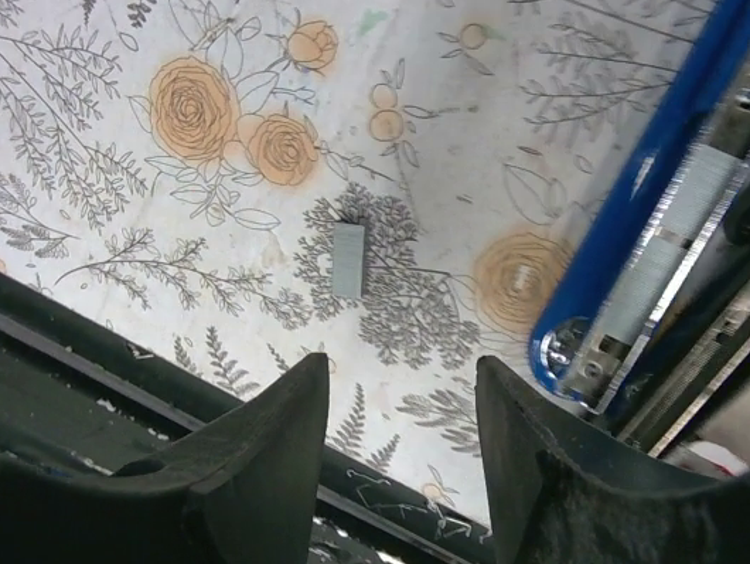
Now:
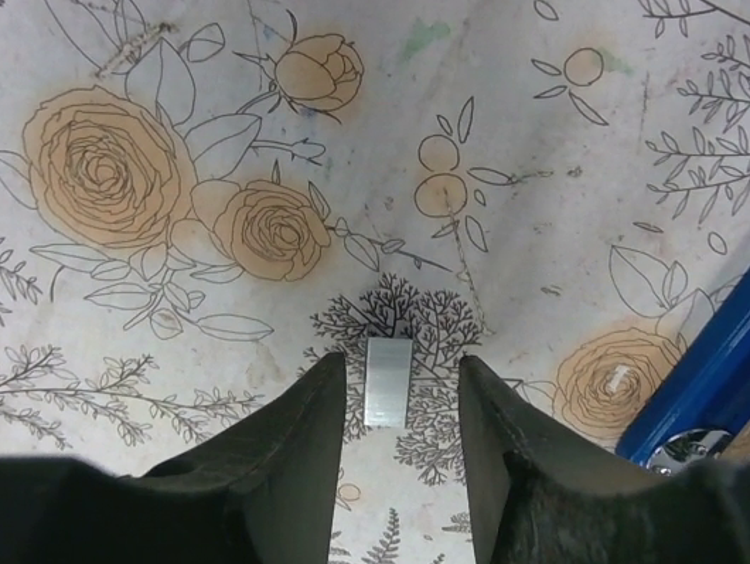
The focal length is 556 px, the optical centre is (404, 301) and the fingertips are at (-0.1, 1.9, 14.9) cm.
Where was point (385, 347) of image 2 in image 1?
[350, 238]
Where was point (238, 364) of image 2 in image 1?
[257, 248]
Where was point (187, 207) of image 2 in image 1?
[233, 132]
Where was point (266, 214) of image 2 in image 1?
[279, 137]
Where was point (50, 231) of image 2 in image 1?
[156, 147]
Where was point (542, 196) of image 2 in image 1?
[453, 126]
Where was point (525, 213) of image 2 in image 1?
[442, 138]
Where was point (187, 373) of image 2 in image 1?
[225, 253]
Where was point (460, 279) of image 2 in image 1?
[401, 188]
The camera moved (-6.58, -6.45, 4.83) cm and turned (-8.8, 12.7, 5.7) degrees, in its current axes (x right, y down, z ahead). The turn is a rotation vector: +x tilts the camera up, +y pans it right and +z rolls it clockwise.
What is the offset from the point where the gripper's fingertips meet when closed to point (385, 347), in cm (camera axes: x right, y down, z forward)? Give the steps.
In image 1: (350, 238)
Lens distortion: small
Corrected for the turn = (350, 238) rotated by (8.8, -12.7, -5.7) degrees = (206, 156)
Shift in y = 156 - 347 = -191 px
Pixels from centre = 156 - 301 = -145 px
Depth = (focal length · move down - pixels from centre · move ahead) / shift = (556 · (-6.45) - (-145) · 4.83) / (-191) = (-3586.2 - (-700.35)) / (-191) = -2885.85 / (-191) = 15.1 cm
Right of the camera = (x - centre x) · depth / focal length = (385 - 404) · 15.1 / 556 = -0.5 cm
Down from the camera = (y - centre y) · depth / focal length = (347 - 301) · 15.1 / 556 = 1.2 cm
Offset = (right, down, depth) - fingertips = (-0.5, 1.2, 15.1) - (-0.1, 1.9, 14.9) = (-0.4, -0.7, 0.2) cm
Between the fingers? maybe
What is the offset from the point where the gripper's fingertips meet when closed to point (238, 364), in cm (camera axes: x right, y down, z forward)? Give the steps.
In image 1: (257, 248)
Lens distortion: small
Corrected for the turn = (257, 248) rotated by (8.8, -12.7, -5.7) degrees = (98, 174)
Shift in y = 174 - 364 = -190 px
Pixels from centre = 174 - 301 = -127 px
Depth = (focal length · move down - pixels from centre · move ahead) / shift = (556 · (-6.45) - (-127) · 4.83) / (-190) = (-3586.2 - (-613.41)) / (-190) = -2972.79 / (-190) = 15.6 cm
Right of the camera = (x - centre x) · depth / focal length = (238 - 404) · 15.6 / 556 = -4.7 cm
Down from the camera = (y - centre y) · depth / focal length = (364 - 301) · 15.6 / 556 = 1.8 cm
Offset = (right, down, depth) - fingertips = (-4.7, 1.8, 15.6) - (-0.1, 1.9, 14.9) = (-4.6, -0.1, 0.7) cm
Between the fingers? maybe
